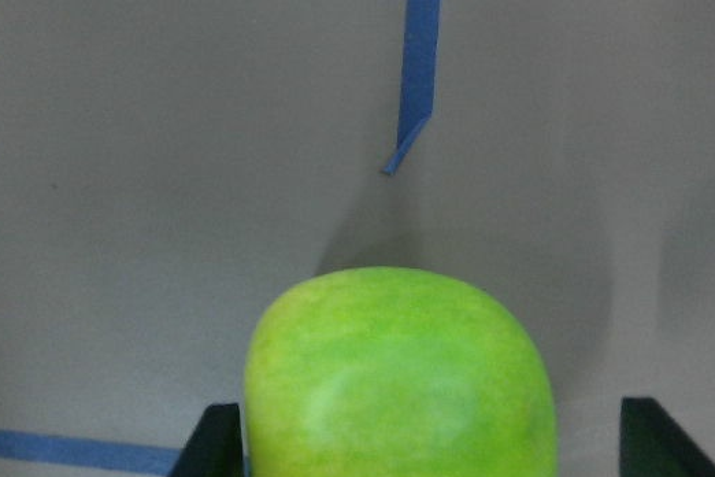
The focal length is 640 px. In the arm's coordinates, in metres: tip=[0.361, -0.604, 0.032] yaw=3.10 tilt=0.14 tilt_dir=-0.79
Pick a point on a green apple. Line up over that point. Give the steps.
Green apple: at (399, 399)
Going straight down, the gripper lands at: (426, 415)
Offset right in the image ≈ -0.006 m
Offset up in the image ≈ 0.005 m
Image right, in the arm's axes = (cos(yaw), sin(yaw)) = (cos(3.10), sin(3.10)) = (-0.999, 0.042)
Image up, in the arm's axes = (-sin(yaw), cos(yaw)) = (-0.042, -0.999)
Move = offset right * image right + offset up * image up = -0.006 * (-0.999, 0.042) + 0.005 * (-0.042, -0.999) = (0.006, -0.005) m
Target = tip + move = (0.361, -0.604) + (0.006, -0.005) = (0.367, -0.609) m
Distance to move = sqrt(0.006^2 + (-0.005)^2) = 0.008 m
Lined up before the move (within 0.02 m)? 0.008 < 0.02, so yes
